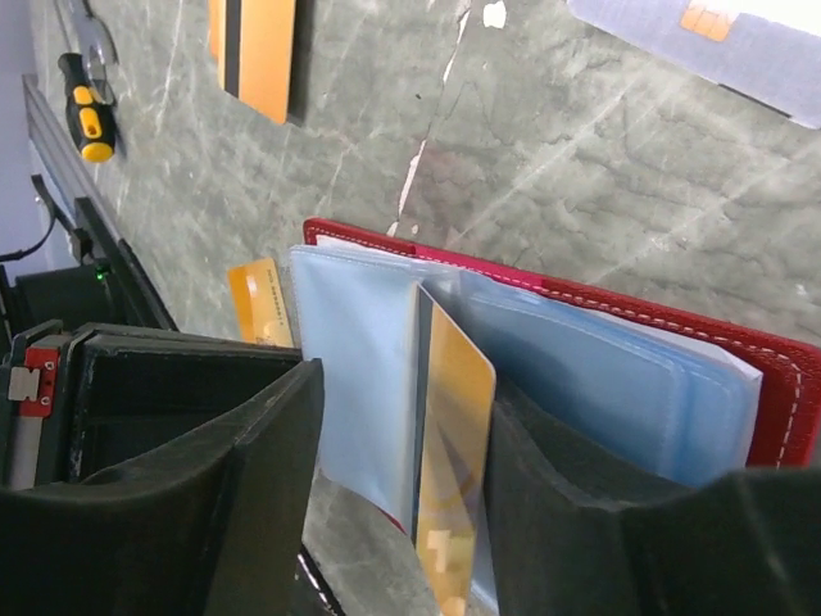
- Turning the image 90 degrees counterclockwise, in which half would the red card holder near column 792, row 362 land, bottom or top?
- Top.
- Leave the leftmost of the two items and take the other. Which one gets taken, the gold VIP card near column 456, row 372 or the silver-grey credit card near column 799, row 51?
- The silver-grey credit card.
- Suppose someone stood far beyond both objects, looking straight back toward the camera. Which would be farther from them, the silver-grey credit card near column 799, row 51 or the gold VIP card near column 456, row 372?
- The silver-grey credit card.
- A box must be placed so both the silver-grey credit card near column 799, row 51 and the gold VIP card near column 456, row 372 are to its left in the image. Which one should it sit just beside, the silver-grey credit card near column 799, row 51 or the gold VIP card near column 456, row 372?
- The silver-grey credit card.
